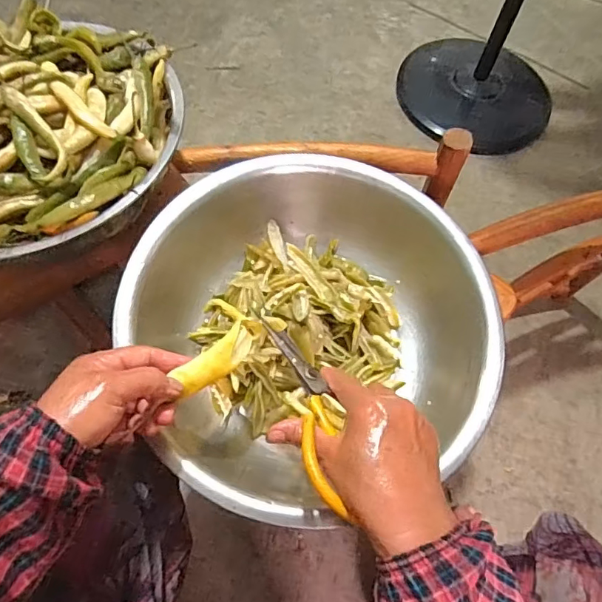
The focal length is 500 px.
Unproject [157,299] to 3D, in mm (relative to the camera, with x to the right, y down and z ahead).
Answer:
(-143, -1, 498)

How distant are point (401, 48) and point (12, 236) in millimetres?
1225

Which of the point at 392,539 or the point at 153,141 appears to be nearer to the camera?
the point at 392,539

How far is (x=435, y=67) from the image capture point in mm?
1318

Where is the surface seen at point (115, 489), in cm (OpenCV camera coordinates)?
(-15.7, 15.9, 42.2)

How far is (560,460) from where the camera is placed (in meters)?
0.895

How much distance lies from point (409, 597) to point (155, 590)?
25.4cm

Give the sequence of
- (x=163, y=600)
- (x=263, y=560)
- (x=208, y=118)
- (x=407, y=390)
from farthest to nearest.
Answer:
(x=208, y=118), (x=263, y=560), (x=407, y=390), (x=163, y=600)

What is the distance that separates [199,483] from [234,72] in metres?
1.166

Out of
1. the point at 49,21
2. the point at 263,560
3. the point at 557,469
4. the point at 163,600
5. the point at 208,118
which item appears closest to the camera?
the point at 163,600

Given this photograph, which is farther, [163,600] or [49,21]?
[49,21]

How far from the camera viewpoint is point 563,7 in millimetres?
1503

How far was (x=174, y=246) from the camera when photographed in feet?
1.636

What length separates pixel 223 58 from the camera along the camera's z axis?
132.6 cm

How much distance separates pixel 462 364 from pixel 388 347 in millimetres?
81

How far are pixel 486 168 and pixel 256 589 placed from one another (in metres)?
1.006

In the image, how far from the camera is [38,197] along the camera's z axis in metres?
0.506

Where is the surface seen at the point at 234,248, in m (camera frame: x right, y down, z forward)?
(-0.075, -0.060, 0.564)

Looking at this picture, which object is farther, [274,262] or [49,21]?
[49,21]

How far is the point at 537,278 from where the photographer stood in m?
0.767

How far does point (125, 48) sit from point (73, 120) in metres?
0.132

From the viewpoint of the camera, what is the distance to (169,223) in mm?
493

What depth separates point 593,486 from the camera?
2.903 feet
